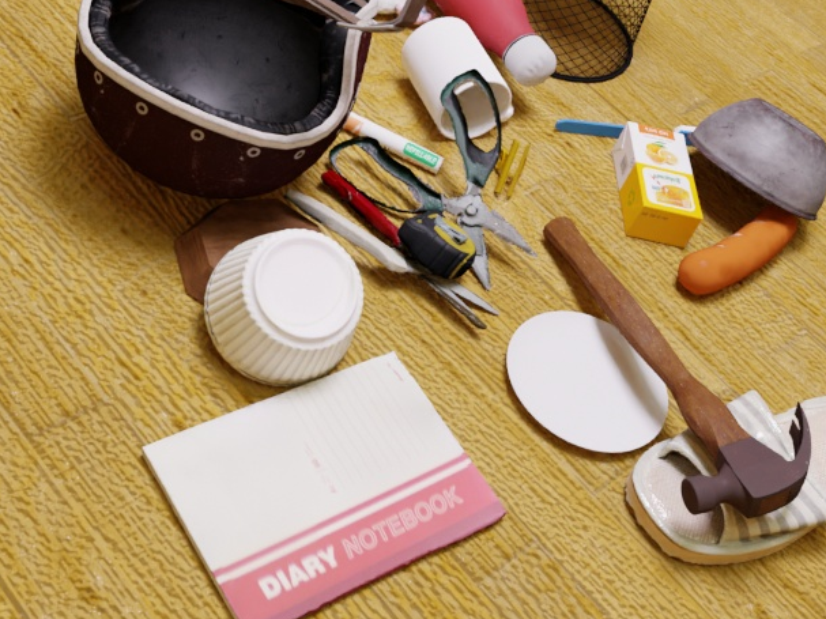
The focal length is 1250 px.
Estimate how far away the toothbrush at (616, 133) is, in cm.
123.7
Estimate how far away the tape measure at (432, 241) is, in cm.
100.7
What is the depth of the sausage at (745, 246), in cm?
113.5
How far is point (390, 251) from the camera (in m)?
1.004
